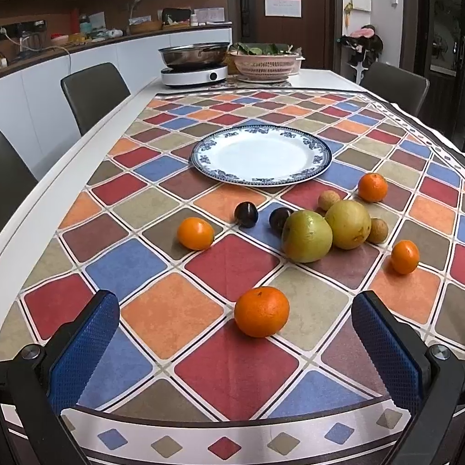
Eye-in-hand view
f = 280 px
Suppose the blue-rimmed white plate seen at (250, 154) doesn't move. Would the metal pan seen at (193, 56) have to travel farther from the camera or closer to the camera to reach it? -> closer
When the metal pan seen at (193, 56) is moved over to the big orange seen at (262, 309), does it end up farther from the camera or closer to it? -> closer
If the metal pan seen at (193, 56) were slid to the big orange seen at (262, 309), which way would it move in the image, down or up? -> down
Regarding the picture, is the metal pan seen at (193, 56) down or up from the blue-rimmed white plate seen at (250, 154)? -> up
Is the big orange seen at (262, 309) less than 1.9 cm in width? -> No
